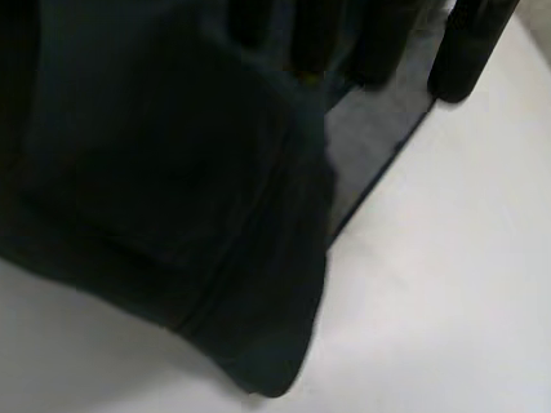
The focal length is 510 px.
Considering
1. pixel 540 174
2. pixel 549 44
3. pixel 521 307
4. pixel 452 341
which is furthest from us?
pixel 549 44

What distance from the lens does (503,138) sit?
0.41 m

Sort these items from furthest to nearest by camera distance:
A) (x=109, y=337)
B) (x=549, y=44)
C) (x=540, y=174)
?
(x=549, y=44)
(x=540, y=174)
(x=109, y=337)

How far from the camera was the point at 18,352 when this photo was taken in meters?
0.13

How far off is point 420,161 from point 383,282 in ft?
0.33

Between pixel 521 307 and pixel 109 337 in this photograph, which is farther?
pixel 521 307

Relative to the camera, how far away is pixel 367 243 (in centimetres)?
23.9

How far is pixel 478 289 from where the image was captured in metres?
0.28

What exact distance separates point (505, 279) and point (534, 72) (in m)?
0.36

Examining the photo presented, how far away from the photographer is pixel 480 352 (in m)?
0.25

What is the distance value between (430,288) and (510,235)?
0.360 feet

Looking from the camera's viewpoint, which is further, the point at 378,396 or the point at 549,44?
the point at 549,44

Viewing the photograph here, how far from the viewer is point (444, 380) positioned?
227mm

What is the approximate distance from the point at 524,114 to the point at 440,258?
26.7 cm

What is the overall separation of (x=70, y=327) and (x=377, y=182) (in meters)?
0.17

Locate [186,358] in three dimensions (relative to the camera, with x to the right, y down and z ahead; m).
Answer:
(-0.028, 0.048, 0.157)

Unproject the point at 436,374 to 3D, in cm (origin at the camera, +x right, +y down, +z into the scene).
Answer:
(7.0, 7.3, 22.5)

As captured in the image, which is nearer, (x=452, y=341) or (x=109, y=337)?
(x=109, y=337)

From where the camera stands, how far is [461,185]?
0.32 meters

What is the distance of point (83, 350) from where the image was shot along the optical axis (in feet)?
0.46

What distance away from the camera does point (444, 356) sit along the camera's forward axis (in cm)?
23.4

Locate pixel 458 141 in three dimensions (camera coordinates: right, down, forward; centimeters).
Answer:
(12.3, -4.4, 35.2)

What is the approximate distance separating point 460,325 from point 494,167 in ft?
0.52
